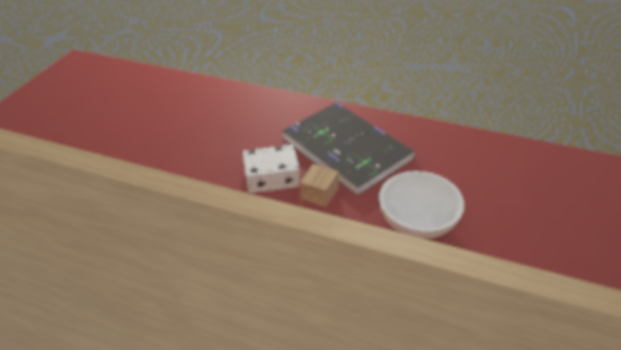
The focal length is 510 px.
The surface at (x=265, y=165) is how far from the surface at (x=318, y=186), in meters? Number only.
0.110
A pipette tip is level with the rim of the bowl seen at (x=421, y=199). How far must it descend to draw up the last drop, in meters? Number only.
0.053
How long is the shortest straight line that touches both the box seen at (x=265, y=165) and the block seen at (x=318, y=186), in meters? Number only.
0.017
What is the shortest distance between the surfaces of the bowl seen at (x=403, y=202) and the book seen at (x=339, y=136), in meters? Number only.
0.055
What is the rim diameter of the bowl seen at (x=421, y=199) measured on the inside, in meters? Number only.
0.126
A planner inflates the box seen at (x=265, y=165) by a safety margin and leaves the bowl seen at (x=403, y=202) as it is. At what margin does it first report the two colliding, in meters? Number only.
0.158
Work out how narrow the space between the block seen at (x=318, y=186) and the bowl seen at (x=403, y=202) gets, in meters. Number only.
0.091
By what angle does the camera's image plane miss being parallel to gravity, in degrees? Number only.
43
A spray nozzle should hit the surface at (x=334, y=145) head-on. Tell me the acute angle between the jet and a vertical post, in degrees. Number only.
0
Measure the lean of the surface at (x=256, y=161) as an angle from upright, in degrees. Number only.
90
